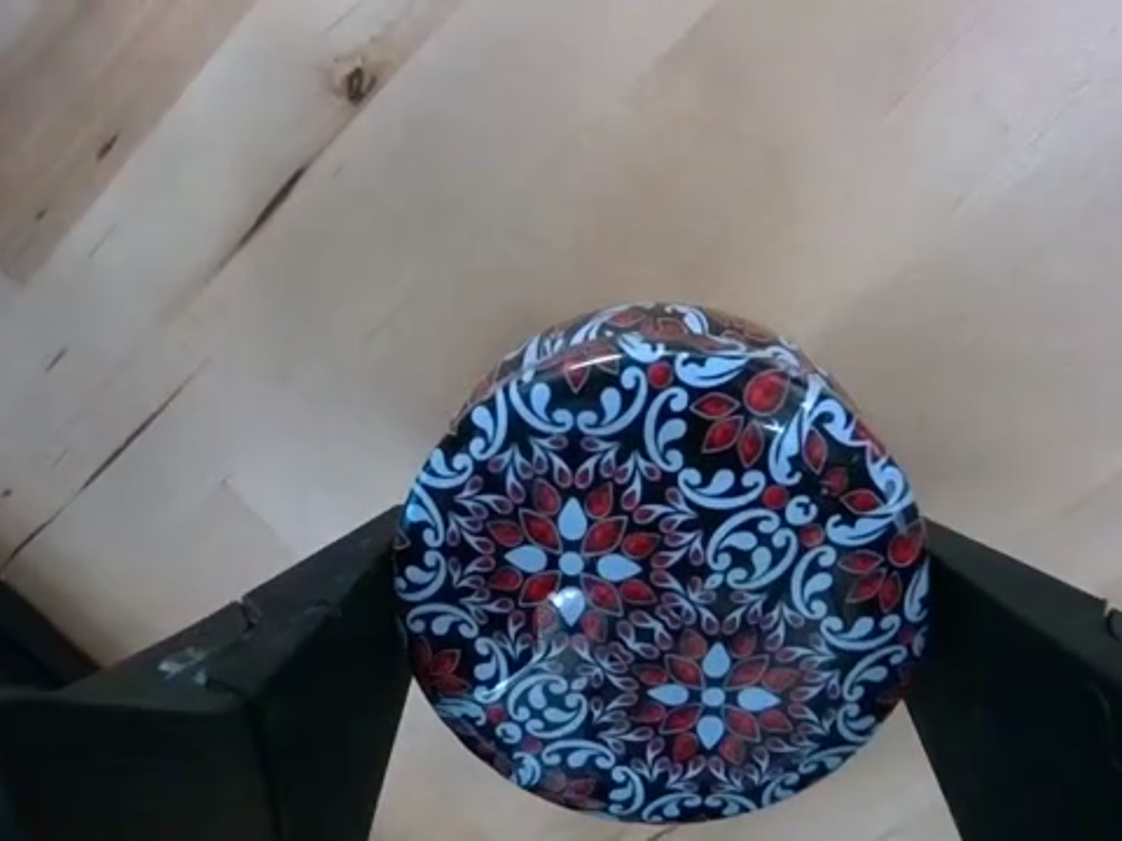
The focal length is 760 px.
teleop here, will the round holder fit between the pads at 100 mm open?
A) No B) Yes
B)
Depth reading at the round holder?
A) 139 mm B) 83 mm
B)
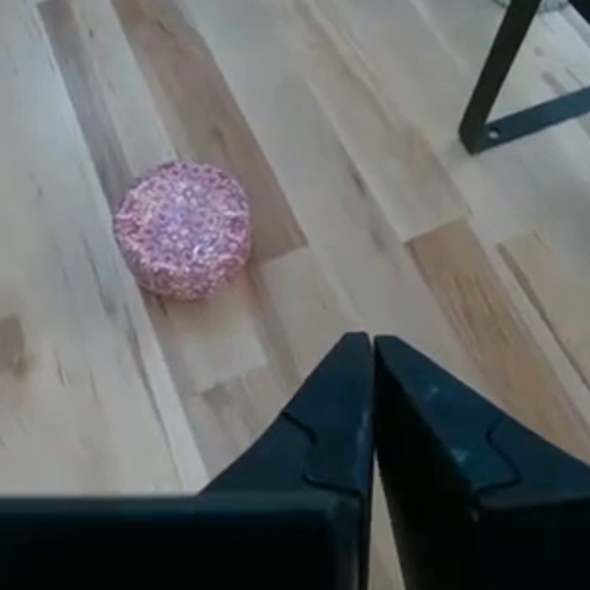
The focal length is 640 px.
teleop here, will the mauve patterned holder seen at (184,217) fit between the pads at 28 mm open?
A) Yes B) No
B)
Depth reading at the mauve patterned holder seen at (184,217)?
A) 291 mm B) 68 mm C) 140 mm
A)
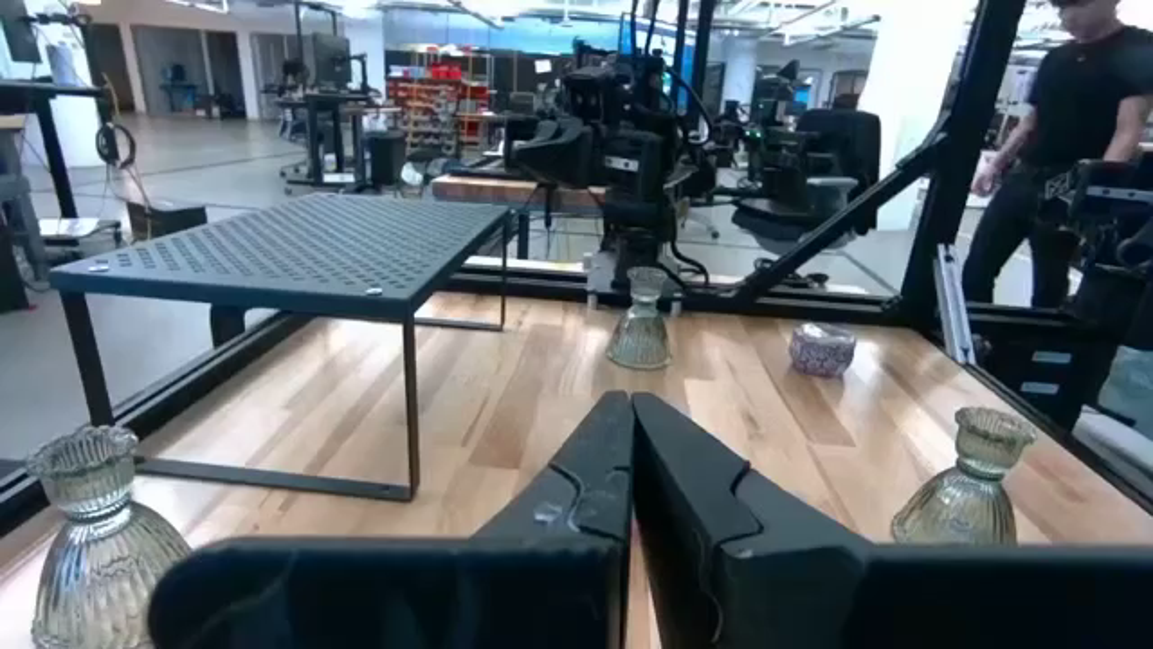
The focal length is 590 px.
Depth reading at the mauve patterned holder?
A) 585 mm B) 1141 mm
A)
